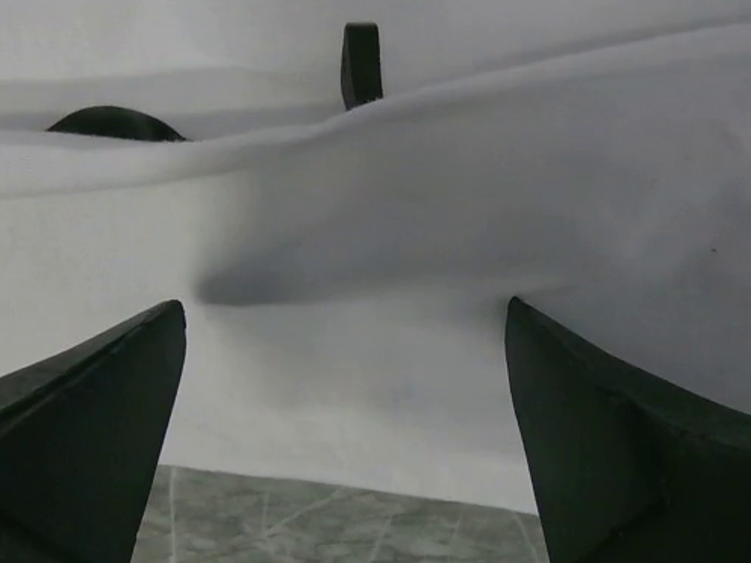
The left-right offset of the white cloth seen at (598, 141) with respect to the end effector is 2 in to the right.
